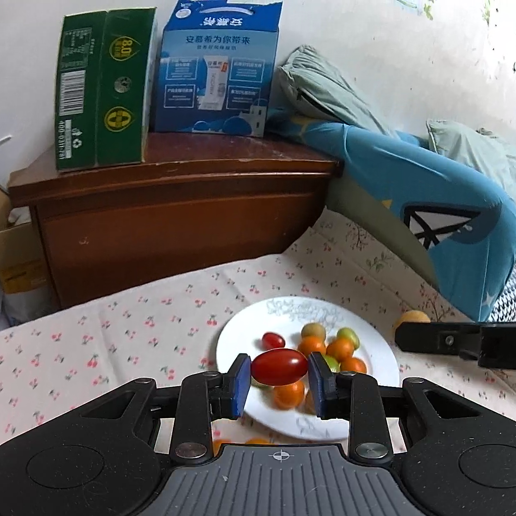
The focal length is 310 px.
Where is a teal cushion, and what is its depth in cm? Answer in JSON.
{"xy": [454, 140], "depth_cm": 87.5}
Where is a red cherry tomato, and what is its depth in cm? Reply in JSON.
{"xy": [275, 366], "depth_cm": 14.3}
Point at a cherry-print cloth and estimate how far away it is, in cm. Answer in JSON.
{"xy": [41, 368], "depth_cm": 25.4}
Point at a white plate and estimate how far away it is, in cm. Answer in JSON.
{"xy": [284, 316], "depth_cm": 38.7}
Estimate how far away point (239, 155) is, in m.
0.41
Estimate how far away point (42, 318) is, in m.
0.30
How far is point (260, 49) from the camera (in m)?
0.47
